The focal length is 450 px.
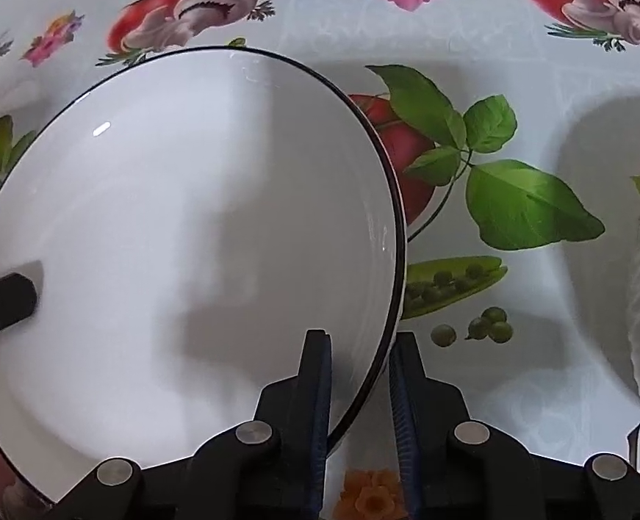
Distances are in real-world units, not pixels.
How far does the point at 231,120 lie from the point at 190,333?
83 millimetres

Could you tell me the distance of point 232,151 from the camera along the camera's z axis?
170mm

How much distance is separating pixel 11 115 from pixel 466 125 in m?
0.27

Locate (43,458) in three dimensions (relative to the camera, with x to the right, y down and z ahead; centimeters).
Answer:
(-9.8, 7.1, 12.6)

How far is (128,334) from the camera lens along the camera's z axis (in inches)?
6.22

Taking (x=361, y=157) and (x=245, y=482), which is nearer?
(x=245, y=482)

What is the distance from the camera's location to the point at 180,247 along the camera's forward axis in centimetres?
16.6

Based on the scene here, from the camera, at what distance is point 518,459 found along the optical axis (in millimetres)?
67

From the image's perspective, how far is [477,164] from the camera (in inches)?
6.16

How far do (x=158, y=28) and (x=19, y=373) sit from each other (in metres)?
0.20

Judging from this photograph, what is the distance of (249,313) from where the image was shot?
0.501ft

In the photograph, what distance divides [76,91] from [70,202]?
92mm

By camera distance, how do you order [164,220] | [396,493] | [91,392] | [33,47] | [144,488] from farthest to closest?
[33,47] > [164,220] > [91,392] > [396,493] > [144,488]

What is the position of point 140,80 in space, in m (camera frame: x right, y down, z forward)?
(-0.077, -0.074, 0.170)

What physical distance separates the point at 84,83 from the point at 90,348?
15.9 centimetres

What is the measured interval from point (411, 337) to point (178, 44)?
19.6cm

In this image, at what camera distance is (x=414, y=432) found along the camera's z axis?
0.08m

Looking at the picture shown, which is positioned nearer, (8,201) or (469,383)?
(469,383)

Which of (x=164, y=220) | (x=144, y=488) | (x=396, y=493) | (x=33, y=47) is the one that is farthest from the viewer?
(x=33, y=47)

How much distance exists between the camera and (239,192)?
0.547 ft

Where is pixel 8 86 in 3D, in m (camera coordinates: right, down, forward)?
(-0.226, -0.118, 0.249)

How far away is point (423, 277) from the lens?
146 mm

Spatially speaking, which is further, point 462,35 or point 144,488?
point 462,35
